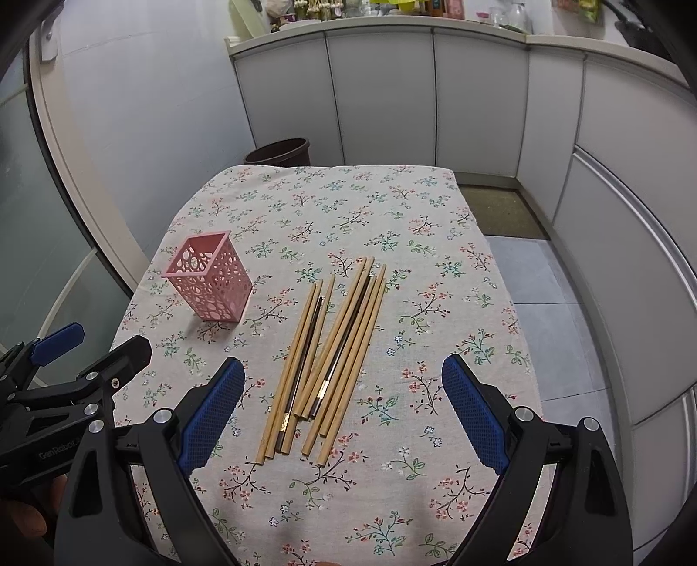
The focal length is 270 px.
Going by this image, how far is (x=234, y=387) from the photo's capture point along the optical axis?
9.8 centimetres

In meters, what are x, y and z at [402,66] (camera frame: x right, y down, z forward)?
(0.219, -0.830, 0.731)

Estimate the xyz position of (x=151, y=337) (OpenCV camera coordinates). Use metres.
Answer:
(-0.303, 0.077, 0.339)

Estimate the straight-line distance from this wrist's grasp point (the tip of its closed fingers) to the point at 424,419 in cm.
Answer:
15.2

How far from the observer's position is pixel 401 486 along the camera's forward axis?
0.609 feet

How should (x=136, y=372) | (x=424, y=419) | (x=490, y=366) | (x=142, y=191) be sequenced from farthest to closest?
(x=142, y=191) → (x=490, y=366) → (x=424, y=419) → (x=136, y=372)

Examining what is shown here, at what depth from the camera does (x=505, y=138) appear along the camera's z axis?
854 millimetres

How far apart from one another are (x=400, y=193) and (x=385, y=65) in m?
0.693

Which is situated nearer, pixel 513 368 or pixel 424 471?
pixel 424 471

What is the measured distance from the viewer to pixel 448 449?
20.2cm

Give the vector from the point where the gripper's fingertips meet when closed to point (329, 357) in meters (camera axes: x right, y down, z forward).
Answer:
(-0.017, 0.038, 0.155)

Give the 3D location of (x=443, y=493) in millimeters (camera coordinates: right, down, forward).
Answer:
(88, 181, 174)

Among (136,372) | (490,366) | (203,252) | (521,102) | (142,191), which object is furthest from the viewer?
(521,102)

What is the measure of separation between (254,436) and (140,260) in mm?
432

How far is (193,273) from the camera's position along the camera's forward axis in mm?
267

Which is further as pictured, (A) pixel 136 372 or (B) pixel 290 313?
(B) pixel 290 313

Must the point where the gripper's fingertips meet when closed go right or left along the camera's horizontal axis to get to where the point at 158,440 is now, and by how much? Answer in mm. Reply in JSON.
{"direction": "left", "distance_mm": 54}

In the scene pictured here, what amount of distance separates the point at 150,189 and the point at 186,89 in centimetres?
37.5

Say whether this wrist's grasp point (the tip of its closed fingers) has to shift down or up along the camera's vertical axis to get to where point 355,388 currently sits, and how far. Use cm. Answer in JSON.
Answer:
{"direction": "down", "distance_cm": 6.6}

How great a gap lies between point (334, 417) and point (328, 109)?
42.72 inches

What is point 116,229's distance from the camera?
1.188 ft

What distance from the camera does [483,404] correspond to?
74 mm

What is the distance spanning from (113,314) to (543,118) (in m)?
1.381

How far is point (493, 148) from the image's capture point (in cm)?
90.5

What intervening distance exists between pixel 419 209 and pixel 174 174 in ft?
2.274

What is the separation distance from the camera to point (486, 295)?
0.312 metres

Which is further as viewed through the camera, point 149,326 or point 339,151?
point 339,151
